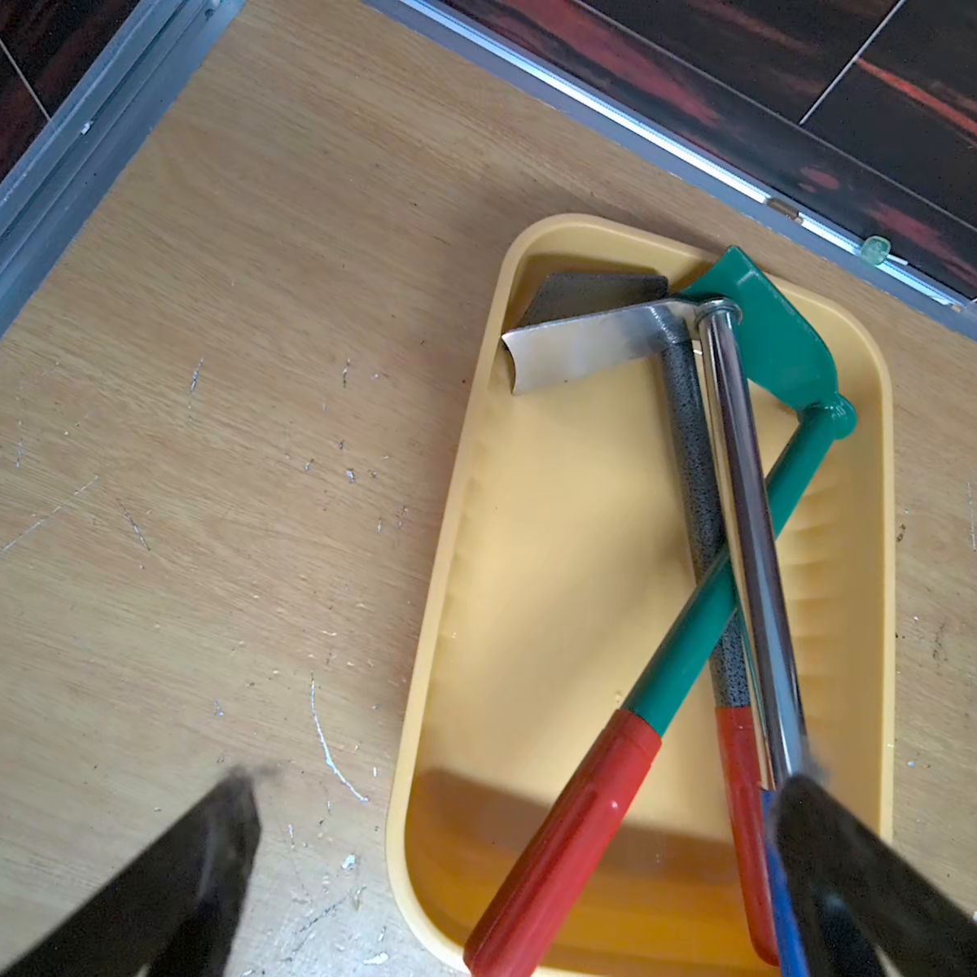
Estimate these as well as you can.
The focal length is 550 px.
Query: Which side of the image centre is crowded by the glossy green hoe, left or right? Answer in JSON.
Result: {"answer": "right"}
Query: Which vertical rule-of-thirds line is the speckled grey shaft at (x=690, y=441) farther from: right or left? Answer in JSON.
Result: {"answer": "left"}
Query: From the viewpoint of someone looking back toward the camera, is the bright steel blade left of the shiny chrome shaft at (x=751, y=543)? Answer in JSON.
Result: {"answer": "no"}
Query: Rotating the image by a full turn, which half holds the glossy green hoe, left or right? Answer in JSON.
Result: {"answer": "right"}
Query: If the bright steel blade is handed over to where the shiny chrome shaft at (x=751, y=543) sits, which way does it travel in the image, right or left? Answer in JSON.
Result: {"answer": "right"}
